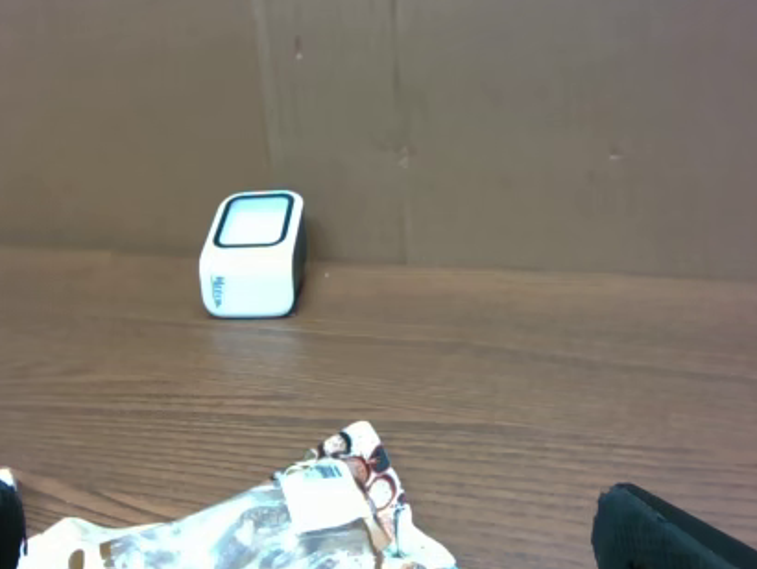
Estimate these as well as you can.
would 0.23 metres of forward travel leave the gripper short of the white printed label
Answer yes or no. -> no
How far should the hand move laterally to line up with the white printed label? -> Should be 0.005 metres to the right.
